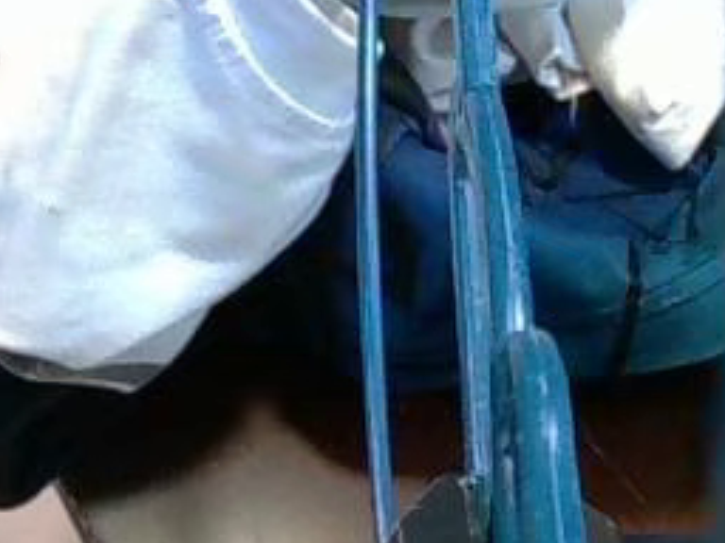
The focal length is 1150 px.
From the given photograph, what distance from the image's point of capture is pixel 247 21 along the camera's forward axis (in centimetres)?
26.6

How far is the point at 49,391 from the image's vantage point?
0.302 m

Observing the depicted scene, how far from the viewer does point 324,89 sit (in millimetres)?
274

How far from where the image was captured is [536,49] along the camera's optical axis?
1.169 feet

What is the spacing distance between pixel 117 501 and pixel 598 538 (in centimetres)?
25.5

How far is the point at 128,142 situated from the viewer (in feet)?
0.846

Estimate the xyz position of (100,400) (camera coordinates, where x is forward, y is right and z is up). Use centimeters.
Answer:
(31.5, -7.2, -3.6)

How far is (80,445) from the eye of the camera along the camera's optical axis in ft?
1.050

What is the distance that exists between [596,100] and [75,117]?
0.179 m

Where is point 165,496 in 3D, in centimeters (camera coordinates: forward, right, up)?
(32.3, -5.6, -6.4)

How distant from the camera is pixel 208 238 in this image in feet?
0.865

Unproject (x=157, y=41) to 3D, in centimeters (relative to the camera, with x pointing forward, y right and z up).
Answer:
(26.6, -4.7, 5.2)

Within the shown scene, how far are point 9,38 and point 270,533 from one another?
0.149m

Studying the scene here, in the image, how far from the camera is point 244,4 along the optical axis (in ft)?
0.870

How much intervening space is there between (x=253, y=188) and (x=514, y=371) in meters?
0.178

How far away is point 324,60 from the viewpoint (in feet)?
0.889
